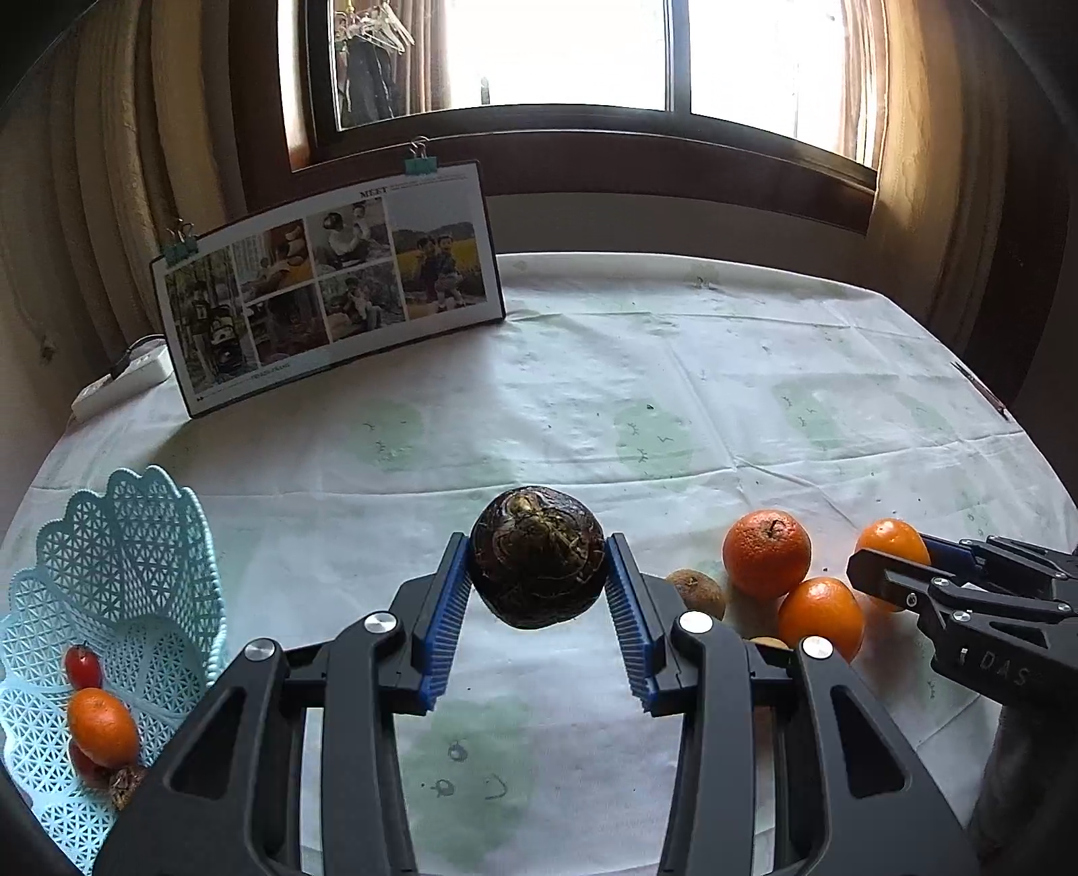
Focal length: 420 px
* **width of the dark fruit at (537, 558) in scene:** 3.7 centimetres
* **the small orange fruit at (765, 548) camera depth:** 14.0 centimetres
* **range the dark fruit at (537, 558) to the small orange fruit at (765, 548):** 9.7 centimetres
